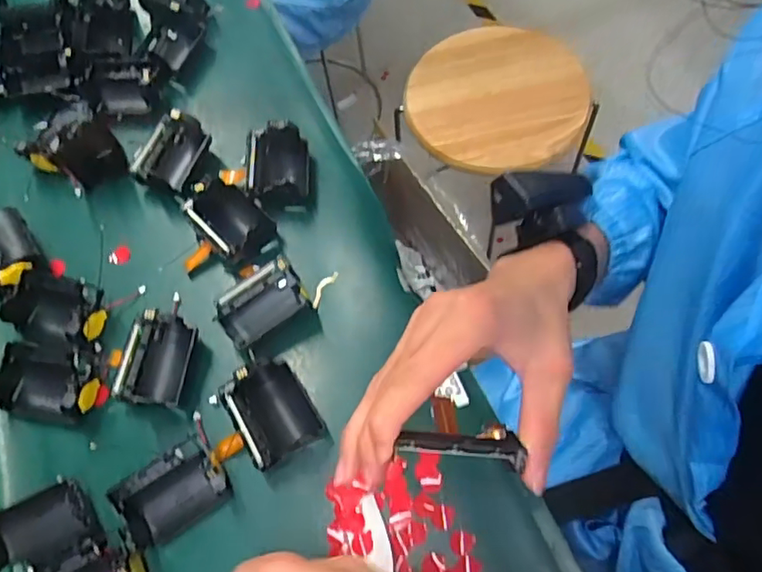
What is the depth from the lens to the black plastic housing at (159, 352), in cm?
44.8
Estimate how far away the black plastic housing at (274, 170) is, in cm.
52.2
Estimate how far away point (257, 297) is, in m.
0.452
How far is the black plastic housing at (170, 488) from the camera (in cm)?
40.6
